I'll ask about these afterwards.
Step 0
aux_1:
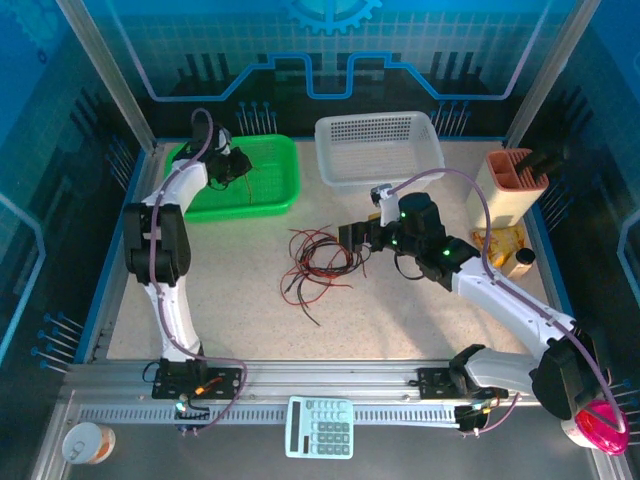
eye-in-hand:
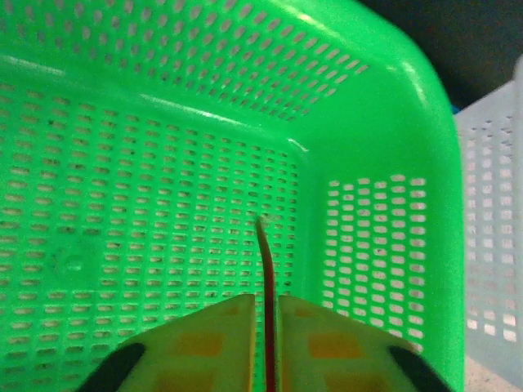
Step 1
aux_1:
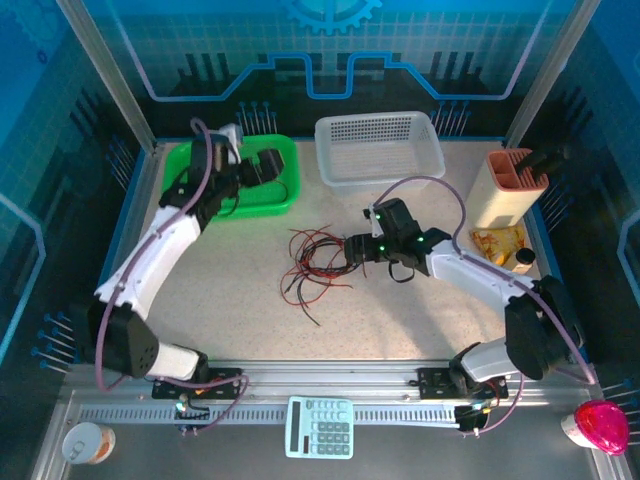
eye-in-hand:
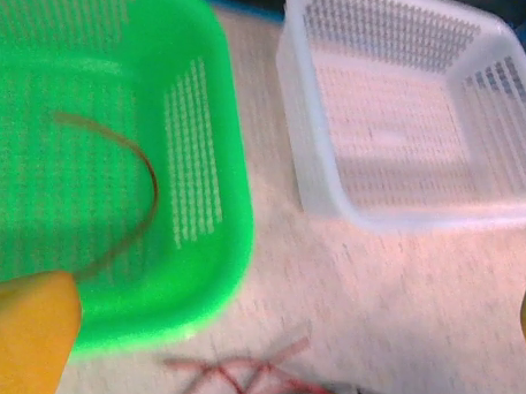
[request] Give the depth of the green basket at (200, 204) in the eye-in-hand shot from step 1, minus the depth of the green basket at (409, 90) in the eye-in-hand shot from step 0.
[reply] 0.145 meters
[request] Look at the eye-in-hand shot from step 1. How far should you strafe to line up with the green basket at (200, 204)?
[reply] left 0.070 meters
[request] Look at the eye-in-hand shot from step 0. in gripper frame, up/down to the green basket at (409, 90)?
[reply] up 0.045 meters
